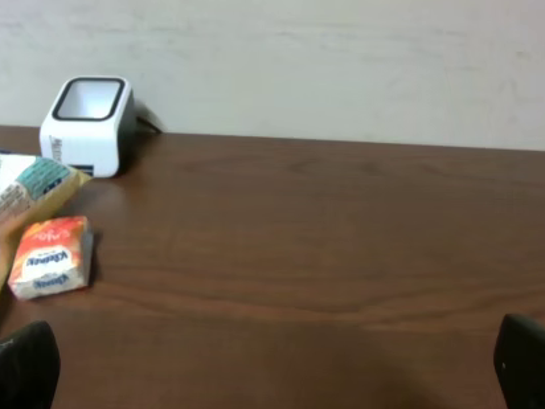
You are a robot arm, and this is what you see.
How far into the scene is point [385, 1], counting from the camera? Roughly is fine.

512 mm or so.

What is the distance between the camera and point [199, 111]? Roughly is fine.

Estimated at 599 mm.

Where along the depth axis is point [175, 377], counting from the camera? Roughly is fine.

The depth is 275 mm.

Give the depth of point [504, 13] relative to the camera. Roughly is fine.

It's about 509 mm away.

Which is further off, point [139, 11] or point [16, 279]?

Point [139, 11] is more distant.

